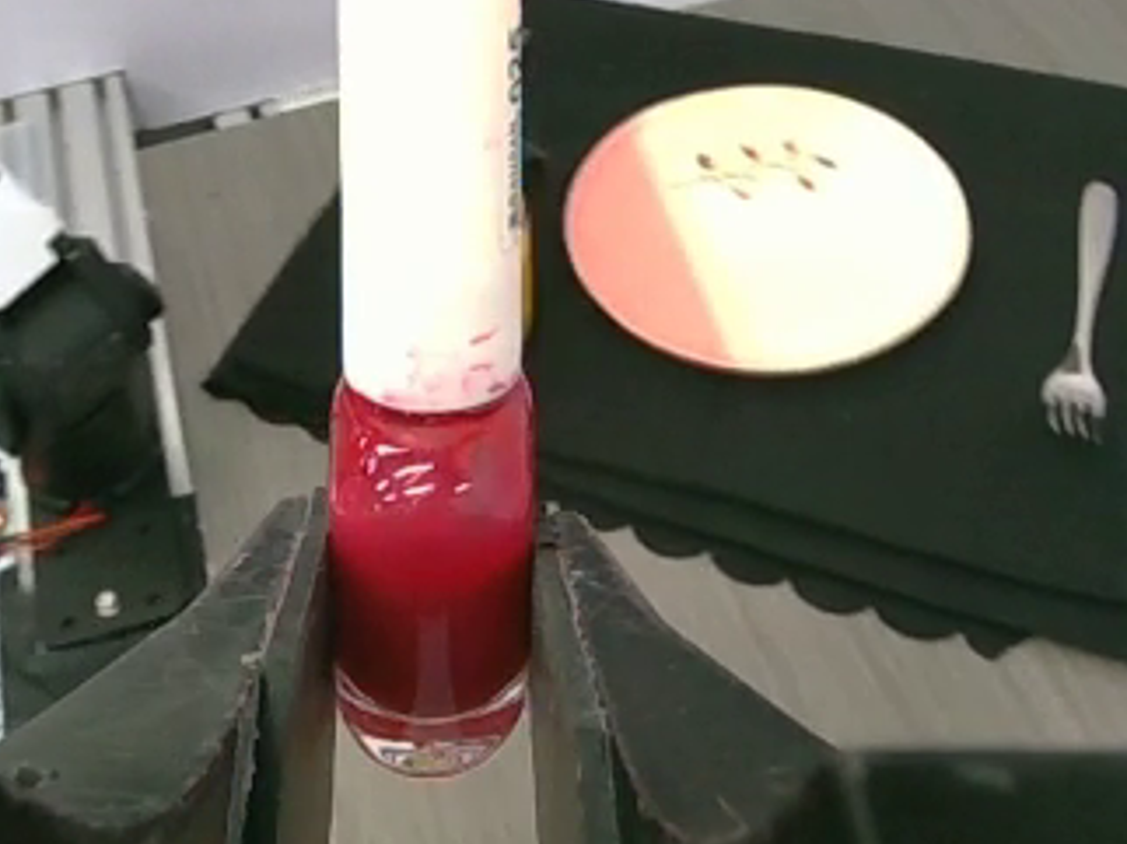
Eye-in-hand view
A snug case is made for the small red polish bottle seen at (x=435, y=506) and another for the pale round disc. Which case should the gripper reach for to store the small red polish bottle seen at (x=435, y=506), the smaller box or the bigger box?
the smaller box
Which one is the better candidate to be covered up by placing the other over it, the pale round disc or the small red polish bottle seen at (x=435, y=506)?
the small red polish bottle
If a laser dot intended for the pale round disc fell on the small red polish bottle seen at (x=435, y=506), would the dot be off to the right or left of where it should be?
left
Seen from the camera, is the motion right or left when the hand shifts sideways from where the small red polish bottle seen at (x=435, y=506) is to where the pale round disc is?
right
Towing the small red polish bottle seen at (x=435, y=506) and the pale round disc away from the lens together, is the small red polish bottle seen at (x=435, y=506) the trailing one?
yes
